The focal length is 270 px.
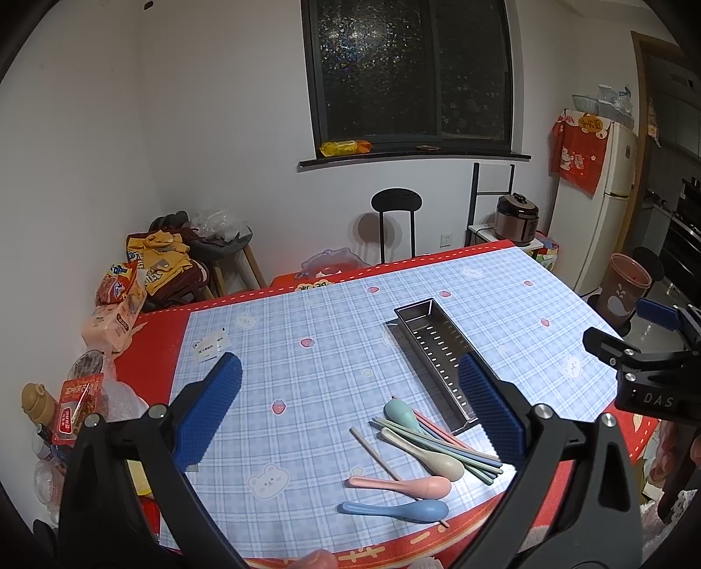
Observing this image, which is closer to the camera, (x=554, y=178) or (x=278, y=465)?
(x=278, y=465)

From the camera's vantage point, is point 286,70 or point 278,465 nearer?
point 278,465

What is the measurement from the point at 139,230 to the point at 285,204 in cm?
72.9

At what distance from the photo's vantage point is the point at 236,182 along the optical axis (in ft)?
3.83

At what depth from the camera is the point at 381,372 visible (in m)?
0.48

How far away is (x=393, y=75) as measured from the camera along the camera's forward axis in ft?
3.75

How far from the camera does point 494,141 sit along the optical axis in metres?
1.51

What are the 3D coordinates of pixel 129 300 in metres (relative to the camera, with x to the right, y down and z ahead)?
(-0.651, 0.056, 0.595)

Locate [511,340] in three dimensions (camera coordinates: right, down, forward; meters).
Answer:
(0.345, 0.128, 0.496)

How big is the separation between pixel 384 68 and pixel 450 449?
1600 millimetres

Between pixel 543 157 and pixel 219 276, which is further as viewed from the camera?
pixel 543 157

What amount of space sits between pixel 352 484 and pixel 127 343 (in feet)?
2.21

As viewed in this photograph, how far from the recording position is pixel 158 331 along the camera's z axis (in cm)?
58.5

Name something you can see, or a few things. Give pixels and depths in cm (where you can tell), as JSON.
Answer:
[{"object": "beige spoon", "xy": [428, 453], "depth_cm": 32.8}, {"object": "pink spoon", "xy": [404, 485], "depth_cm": 29.3}, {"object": "mint spoon", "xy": [400, 415], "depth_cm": 38.2}, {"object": "perforated steel utensil tray", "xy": [434, 349]}, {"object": "blue spoon", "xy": [398, 509], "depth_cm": 26.8}]

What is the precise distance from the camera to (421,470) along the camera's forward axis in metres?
0.32

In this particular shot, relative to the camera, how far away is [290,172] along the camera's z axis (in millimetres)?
1222

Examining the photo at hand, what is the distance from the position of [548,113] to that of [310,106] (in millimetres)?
1700

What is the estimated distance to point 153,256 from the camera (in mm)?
808
